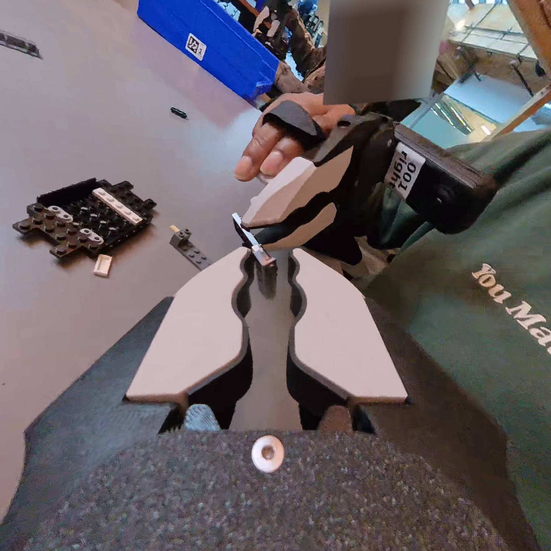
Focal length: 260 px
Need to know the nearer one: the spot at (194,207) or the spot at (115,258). the spot at (115,258)
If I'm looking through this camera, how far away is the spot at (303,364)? about 71 mm
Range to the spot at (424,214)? about 213 mm
